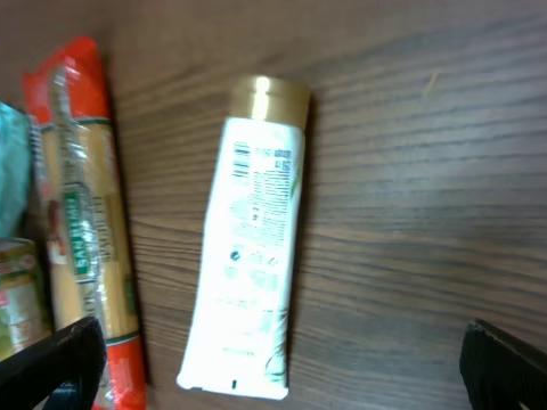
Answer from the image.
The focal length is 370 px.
Subtracting the depth of pixel (449, 338) from that of pixel (201, 141) gives 0.071 meters.
The 3D distance between pixel (410, 26) and pixel (100, 263) comes to 0.280 meters.
In camera coordinates, pixel (348, 387) has a depth of 0.241 meters.
Comparing pixel (100, 263) and pixel (410, 26), the smaller distance from the camera belongs to pixel (410, 26).
In this image, the depth of pixel (172, 182) is roughly 0.298 meters.
The distance from the camera to pixel (207, 43) is 0.278 meters.
